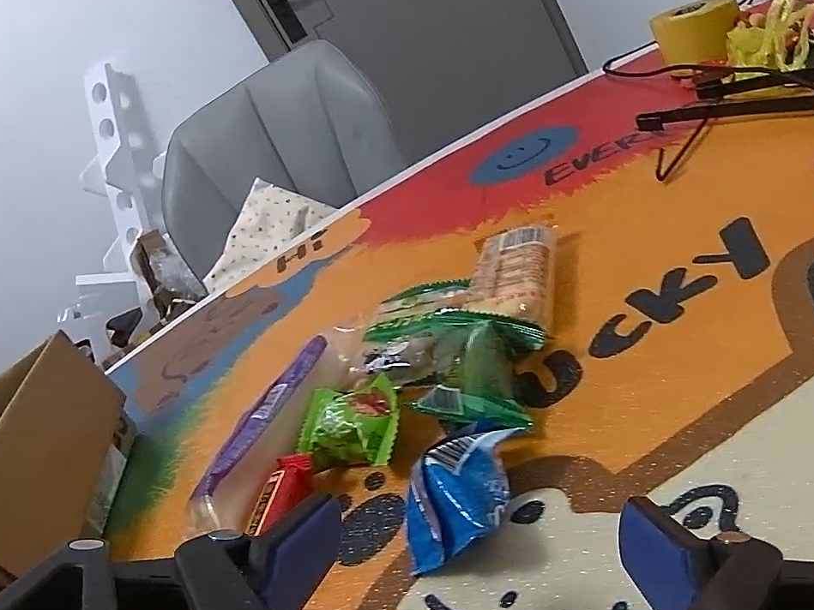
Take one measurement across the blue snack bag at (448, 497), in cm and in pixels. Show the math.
True size ≈ 3.3 cm
Edge pixels: (409, 489), (504, 510)
Size in the image = √((504 − 409)² + (510 − 489)²) = 97 px
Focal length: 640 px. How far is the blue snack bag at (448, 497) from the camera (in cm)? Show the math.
Depth = focal length × true size / size in the image = 640 × 3.3 / 97 = 21.8 cm
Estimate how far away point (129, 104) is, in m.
1.700
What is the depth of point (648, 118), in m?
0.404
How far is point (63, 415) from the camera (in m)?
0.352
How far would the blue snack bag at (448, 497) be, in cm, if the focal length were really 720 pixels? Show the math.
Depth = focal length × true size / size in the image = 720 × 3.3 / 97 = 24.5 cm
